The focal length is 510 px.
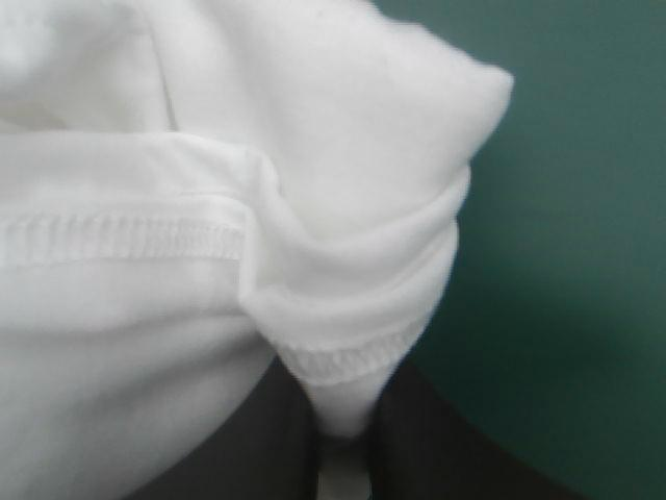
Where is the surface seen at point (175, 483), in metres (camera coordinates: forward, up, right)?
(0.063, -0.031, -0.019)

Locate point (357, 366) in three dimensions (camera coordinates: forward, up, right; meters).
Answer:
(0.091, -0.025, 0.005)

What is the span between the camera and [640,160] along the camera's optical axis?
4.37 inches

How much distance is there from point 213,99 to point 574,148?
0.271 ft

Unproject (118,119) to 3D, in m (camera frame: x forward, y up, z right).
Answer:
(0.132, 0.027, -0.054)

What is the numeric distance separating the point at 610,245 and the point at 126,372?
11.3 centimetres

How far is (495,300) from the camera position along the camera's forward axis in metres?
0.122

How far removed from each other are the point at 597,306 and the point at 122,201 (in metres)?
0.115

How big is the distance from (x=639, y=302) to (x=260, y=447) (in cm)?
9.1

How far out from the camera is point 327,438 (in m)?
0.098

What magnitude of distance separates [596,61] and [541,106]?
0.54 inches

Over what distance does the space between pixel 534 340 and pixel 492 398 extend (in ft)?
0.058

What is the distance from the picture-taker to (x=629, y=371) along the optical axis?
0.392 feet

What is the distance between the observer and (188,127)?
128 mm

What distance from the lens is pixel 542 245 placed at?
11.7 centimetres

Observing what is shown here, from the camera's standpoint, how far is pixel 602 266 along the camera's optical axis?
116 mm

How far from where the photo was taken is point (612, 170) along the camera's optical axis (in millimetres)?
112

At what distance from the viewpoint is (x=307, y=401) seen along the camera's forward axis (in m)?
0.086
